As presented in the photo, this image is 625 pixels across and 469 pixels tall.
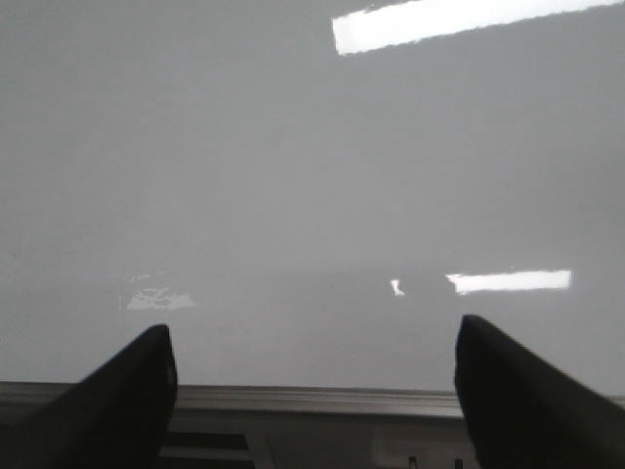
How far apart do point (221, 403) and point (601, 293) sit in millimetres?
287

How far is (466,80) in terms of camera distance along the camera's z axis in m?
0.361

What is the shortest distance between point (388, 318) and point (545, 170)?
6.07 inches

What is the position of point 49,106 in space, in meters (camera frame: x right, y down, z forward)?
(-0.247, -0.108, 0.446)

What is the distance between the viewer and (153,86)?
1.386 feet

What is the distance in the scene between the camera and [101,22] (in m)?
0.443

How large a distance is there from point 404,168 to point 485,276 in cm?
9.8

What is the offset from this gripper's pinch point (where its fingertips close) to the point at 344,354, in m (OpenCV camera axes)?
(0.020, 0.066, 0.243)

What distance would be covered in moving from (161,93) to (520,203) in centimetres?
30.7

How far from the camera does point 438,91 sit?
36.5 cm

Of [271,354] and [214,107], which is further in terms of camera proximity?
[214,107]

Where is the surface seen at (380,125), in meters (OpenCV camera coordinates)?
(0.050, -0.077, 0.373)

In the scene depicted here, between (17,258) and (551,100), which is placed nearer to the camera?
(551,100)

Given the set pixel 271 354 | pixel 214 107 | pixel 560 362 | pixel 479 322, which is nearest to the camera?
pixel 479 322

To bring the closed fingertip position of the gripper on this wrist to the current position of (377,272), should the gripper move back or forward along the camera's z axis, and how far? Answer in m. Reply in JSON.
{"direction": "forward", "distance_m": 0.244}

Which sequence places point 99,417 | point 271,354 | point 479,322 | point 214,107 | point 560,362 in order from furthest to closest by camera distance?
point 214,107
point 271,354
point 560,362
point 479,322
point 99,417

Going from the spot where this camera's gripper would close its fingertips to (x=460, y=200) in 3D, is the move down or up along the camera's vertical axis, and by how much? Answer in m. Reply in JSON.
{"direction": "up", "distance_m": 0.049}

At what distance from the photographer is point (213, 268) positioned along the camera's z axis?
15.42 inches

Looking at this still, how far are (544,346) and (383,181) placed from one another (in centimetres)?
16.1

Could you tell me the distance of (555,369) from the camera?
8.7 cm

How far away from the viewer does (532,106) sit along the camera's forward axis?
349mm

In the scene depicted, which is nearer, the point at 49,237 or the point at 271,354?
the point at 271,354

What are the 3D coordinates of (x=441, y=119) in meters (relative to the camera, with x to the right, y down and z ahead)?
(0.095, -0.079, 0.363)

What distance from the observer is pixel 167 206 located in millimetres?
407

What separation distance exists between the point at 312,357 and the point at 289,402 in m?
0.038

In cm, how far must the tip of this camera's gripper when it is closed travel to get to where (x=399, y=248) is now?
25.1

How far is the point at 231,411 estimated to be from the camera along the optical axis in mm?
376
